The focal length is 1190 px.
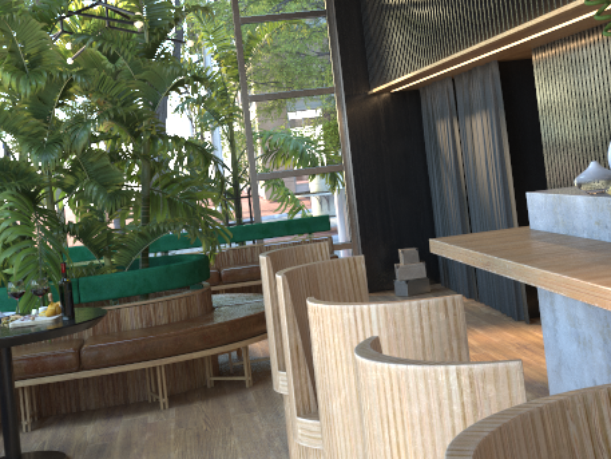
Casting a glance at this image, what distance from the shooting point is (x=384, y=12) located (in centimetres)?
1094

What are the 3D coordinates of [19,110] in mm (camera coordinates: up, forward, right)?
(858, 8628, -2032)

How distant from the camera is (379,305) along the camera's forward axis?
2.58 m

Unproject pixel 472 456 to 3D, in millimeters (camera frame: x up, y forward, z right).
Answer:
(-235, 1260, 175)

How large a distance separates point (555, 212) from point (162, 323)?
4.08m

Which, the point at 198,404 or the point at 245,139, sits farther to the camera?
the point at 245,139

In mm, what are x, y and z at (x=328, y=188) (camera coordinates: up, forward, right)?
(436, 12435, 240)

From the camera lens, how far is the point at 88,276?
7.97 meters

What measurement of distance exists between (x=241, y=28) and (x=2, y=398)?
6524 millimetres

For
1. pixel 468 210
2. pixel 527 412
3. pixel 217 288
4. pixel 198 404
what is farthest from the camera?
pixel 217 288

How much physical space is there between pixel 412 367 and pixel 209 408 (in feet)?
18.9

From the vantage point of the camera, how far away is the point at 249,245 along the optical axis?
12.2 metres

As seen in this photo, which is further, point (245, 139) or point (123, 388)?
point (245, 139)

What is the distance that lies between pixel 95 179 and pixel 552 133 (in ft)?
10.4

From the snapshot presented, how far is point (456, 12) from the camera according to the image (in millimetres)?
8154

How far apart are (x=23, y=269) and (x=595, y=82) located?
3.70 m

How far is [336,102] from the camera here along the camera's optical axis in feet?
40.5

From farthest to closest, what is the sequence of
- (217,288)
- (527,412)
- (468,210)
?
(217,288) → (468,210) → (527,412)

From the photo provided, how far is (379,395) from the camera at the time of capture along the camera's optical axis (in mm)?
1893

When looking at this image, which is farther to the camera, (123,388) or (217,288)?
(217,288)

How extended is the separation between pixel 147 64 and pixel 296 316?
17.2 feet

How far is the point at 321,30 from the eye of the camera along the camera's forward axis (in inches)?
486

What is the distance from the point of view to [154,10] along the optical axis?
8667 mm
